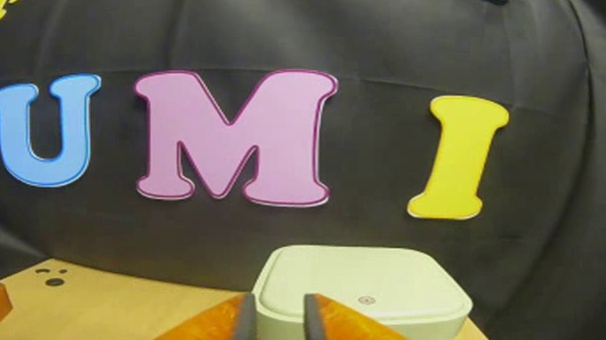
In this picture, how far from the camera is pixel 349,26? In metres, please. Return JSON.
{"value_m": 0.465}

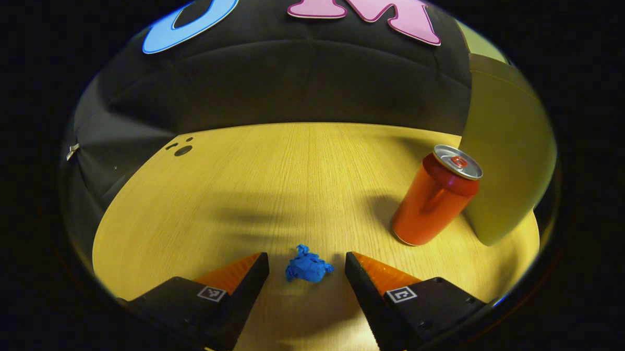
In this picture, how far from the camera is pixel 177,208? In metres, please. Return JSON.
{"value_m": 0.196}

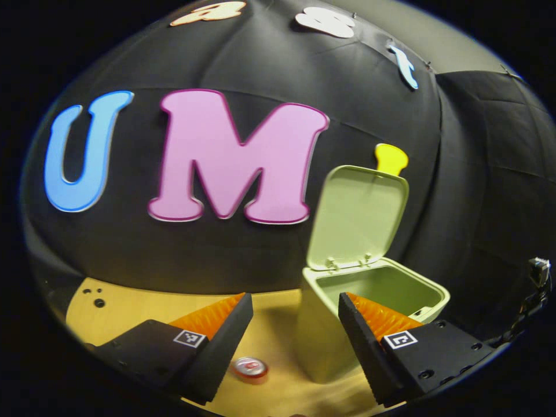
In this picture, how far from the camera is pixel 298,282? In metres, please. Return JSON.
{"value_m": 0.563}

